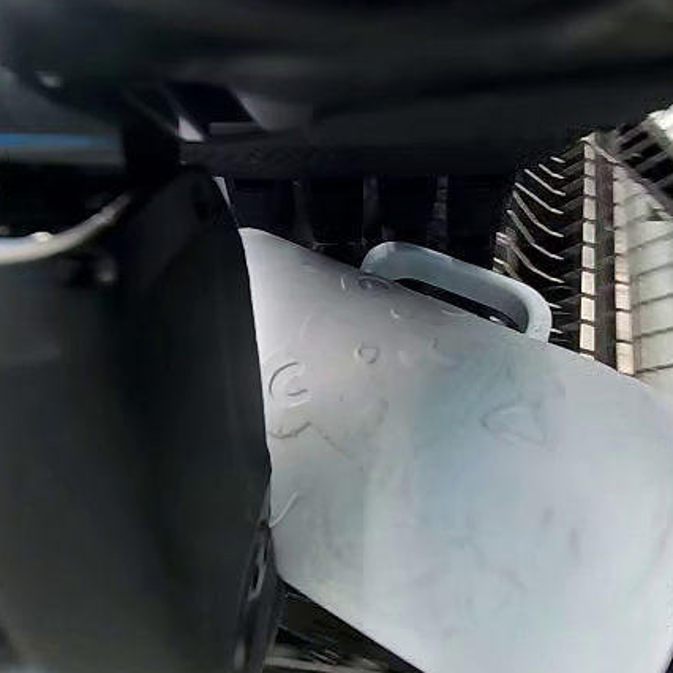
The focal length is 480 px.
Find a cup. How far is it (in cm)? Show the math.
Position in the image: (490, 492)
Edge pixels: (381, 645), (501, 326)
Size in pixels = √((501 − 381)² + (645 − 326)²) = 341 px
True size ≈ 5.7 cm
Distance = focal length × true size / size in pixels = 480 × 5.7 / 341 = 8.0 cm
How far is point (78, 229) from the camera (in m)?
0.041
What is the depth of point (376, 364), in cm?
8.9
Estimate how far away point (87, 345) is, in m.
0.042
